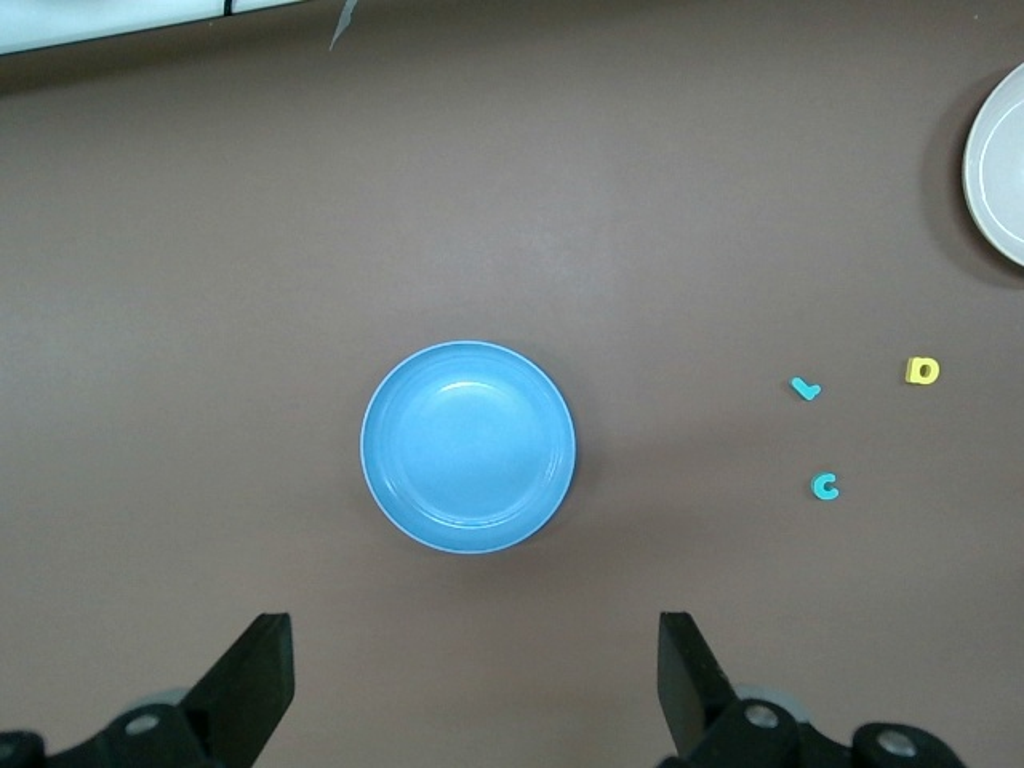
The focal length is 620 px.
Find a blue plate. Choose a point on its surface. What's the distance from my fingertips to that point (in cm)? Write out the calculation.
Where the fingertips would meet: pixel (478, 625), depth: about 16.4 cm
Blue plate: pixel (468, 424), depth: about 58.4 cm
Ahead = object depth - fingertip depth = 58.4 - 16.4 = 42.0 cm
Right of the fingertips: about -3.6 cm
Down from the fingertips: about -3.1 cm
Distance = sqrt(ahead^2 + right^2 + down^2) = sqrt(42.0^2 + (-3.6)^2 + (-3.1)^2) = 42.3 cm
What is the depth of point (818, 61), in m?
0.550
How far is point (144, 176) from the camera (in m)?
0.586
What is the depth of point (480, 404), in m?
0.582
